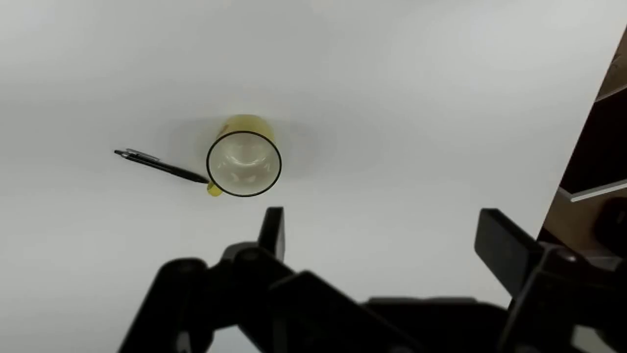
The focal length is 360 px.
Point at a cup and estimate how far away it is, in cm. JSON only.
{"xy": [245, 163], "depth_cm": 55.4}
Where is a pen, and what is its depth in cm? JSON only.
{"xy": [131, 155], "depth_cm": 53.1}
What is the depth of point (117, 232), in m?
0.592
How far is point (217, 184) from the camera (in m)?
0.477
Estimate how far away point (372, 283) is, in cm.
73.0
